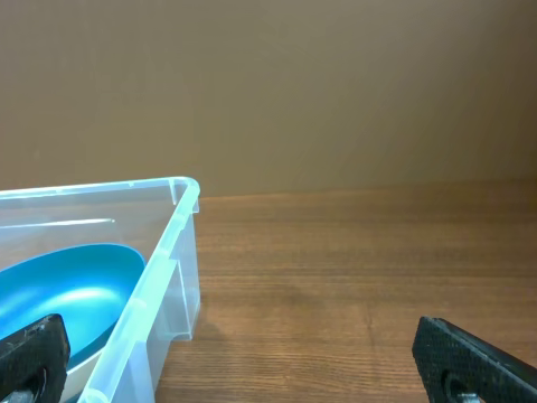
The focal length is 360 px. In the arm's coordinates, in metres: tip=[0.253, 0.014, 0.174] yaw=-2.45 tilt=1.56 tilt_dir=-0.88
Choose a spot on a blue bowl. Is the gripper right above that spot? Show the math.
Blue bowl: at (43, 297)
Spot straight below the gripper: below the picture
Error right in the picture ~ -0.230 m
Error up in the picture ~ 0.222 m
Picture right, in the arm's axes = (cos(yaw), sin(yaw)) = (cos(-2.45), sin(-2.45)) = (-0.770, -0.638)
Picture up, in the arm's axes = (-sin(yaw), cos(yaw)) = (0.638, -0.770)
Move = error right * picture right + error up * picture up = -0.230 * (-0.770, -0.638) + 0.222 * (0.638, -0.770) = (0.319, -0.024) m
Goal = tip + move = (0.253, 0.014) + (0.319, -0.024) = (0.572, -0.010) m
Distance to move = sqrt(0.319**2 + (-0.024)**2) = 0.320 m
Lined up (within 0.02 m)? 0.320 >= 0.02, so no
